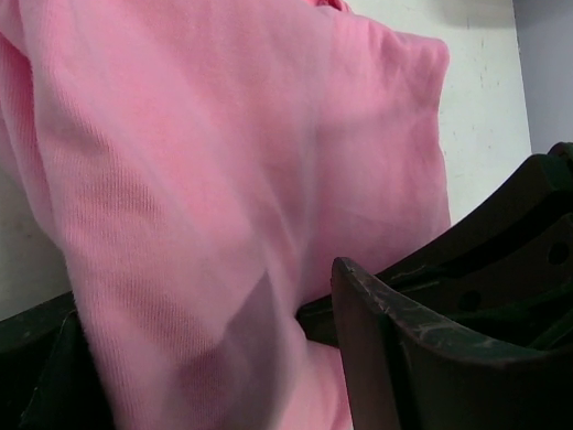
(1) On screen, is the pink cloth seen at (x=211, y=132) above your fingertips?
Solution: yes
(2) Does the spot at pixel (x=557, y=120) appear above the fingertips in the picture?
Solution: yes
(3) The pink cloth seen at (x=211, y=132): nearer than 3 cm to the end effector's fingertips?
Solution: no
